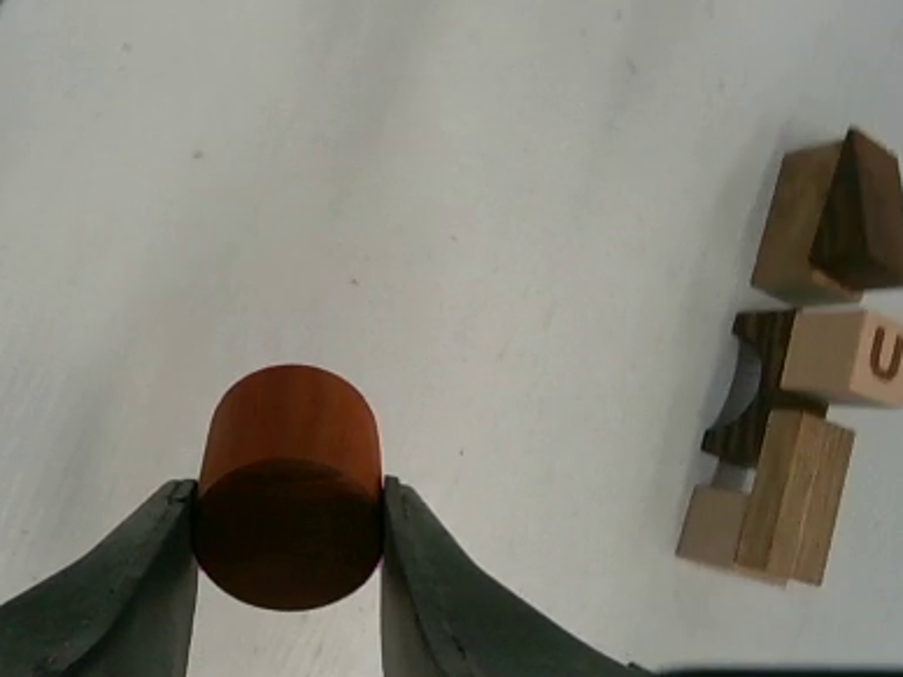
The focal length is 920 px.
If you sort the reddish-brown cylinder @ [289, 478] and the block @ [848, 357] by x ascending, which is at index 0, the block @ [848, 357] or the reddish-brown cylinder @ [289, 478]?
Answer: the reddish-brown cylinder
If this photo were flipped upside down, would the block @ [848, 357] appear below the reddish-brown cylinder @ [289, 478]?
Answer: yes
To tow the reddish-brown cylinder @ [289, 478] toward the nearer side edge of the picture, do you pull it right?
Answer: no
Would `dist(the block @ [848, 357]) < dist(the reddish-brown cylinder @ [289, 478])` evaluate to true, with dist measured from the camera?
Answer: no
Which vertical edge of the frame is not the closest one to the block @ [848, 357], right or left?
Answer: left
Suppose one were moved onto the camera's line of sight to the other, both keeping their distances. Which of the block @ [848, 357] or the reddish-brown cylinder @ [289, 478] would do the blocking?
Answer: the reddish-brown cylinder
